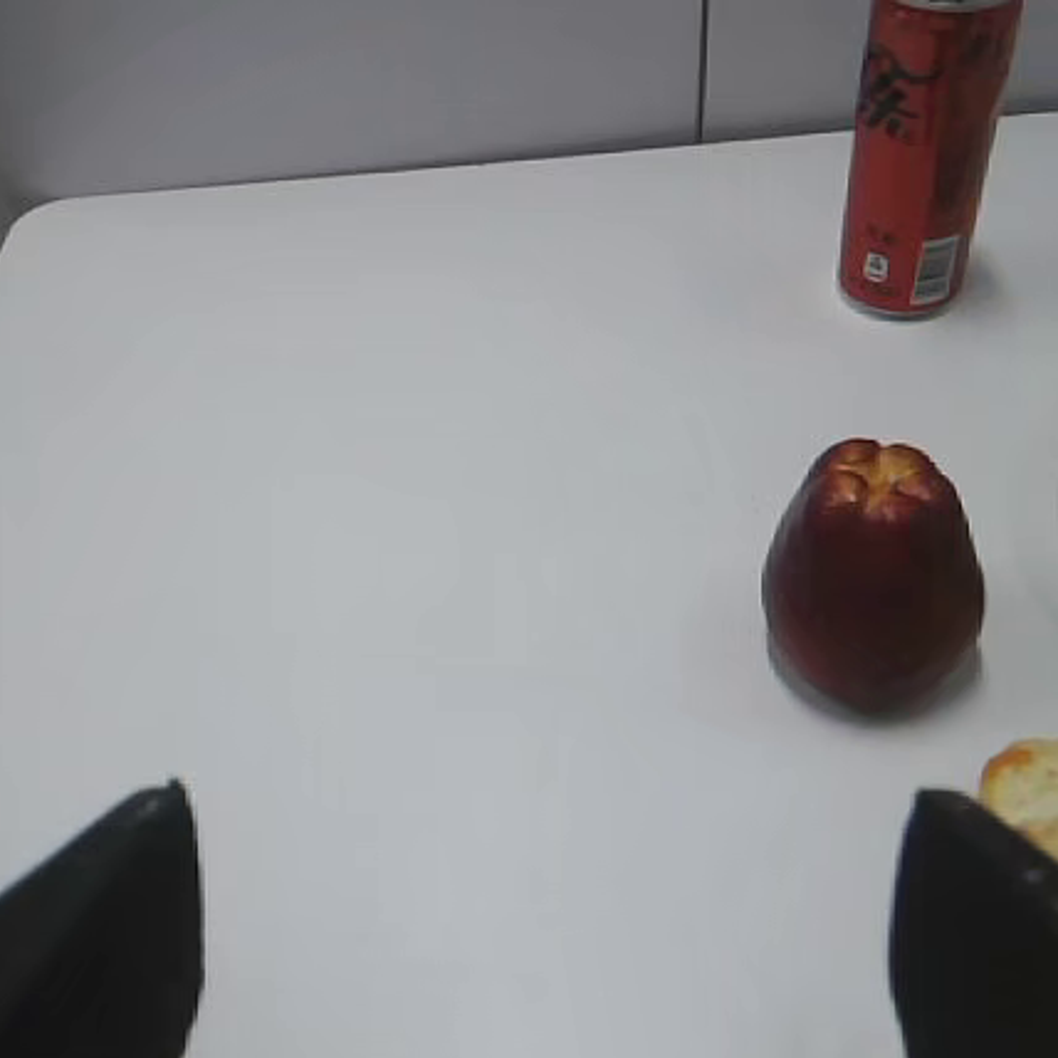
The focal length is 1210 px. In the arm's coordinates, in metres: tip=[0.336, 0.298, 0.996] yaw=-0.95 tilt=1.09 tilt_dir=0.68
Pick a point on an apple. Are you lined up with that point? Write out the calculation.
Apple: pixel (873, 577)
Going straight down, the gripper lands: below the picture
Error right in the picture ~ 0.088 m
Error up in the picture ~ 0.185 m
Picture right, in the arm's axes = (cos(yaw), sin(yaw)) = (cos(-0.95), sin(-0.95)) = (0.582, -0.813)
Picture up, in the arm's axes = (-sin(yaw), cos(yaw)) = (0.813, 0.582)
Move = error right * picture right + error up * picture up = 0.088 * (0.582, -0.813) + 0.185 * (0.813, 0.582) = (0.202, 0.036) m
New position = tip + move = (0.336, 0.298) + (0.202, 0.036) = (0.538, 0.334) m
Length of the move = sqrt(0.202**2 + 0.036**2) = 0.205 m
Lined up (within 0.02 m)? 0.205 >= 0.02, so no
